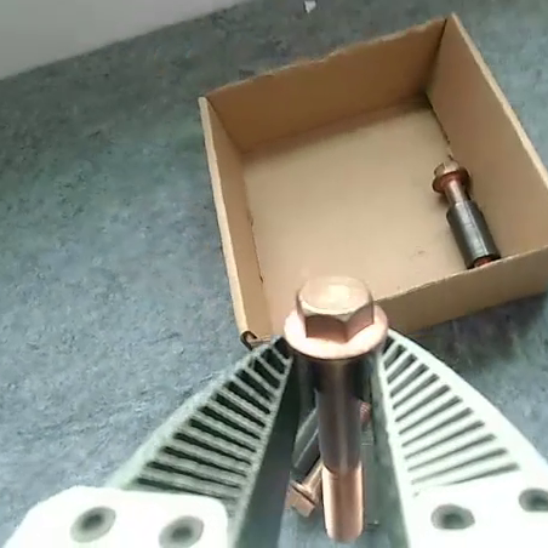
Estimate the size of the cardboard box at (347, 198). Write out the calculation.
Actual span ≈ 15.2 cm
Endpoints: (221, 237), (530, 143)
Span in pixels = √((530 - 221)² + (237 - 143)²) = 323 px
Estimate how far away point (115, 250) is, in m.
0.34
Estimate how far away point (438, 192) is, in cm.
31.4
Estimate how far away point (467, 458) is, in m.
0.09
